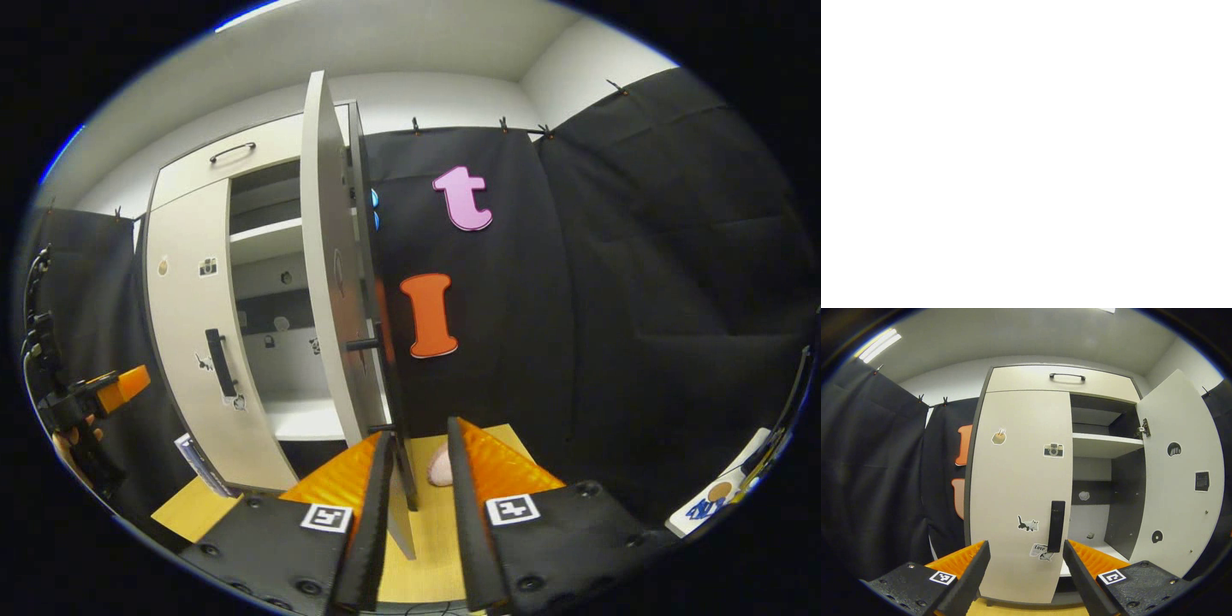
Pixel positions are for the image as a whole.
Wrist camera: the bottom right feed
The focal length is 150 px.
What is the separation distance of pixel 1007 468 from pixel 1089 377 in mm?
440

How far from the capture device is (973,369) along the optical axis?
4.915ft

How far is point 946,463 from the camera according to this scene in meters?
1.048

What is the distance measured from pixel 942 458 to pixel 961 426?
328mm

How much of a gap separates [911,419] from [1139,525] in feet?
4.922

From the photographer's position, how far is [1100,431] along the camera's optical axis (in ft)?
2.099

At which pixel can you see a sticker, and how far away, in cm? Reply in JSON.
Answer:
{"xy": [1039, 550], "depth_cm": 32.0}

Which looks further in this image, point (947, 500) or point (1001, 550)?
point (947, 500)

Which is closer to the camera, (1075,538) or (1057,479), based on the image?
(1057,479)

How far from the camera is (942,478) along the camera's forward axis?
105.5 centimetres

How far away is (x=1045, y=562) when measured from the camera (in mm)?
311

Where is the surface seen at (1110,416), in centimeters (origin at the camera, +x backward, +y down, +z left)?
(-52.2, -21.6, -34.3)

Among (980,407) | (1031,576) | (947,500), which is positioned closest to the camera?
(1031,576)

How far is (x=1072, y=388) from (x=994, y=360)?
5.894 ft

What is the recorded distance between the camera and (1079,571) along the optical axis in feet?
0.260

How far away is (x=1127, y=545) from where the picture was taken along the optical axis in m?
0.360

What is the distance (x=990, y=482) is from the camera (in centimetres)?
37.7

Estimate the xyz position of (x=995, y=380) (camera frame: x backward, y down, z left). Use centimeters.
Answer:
(-45.2, -33.1, 11.1)
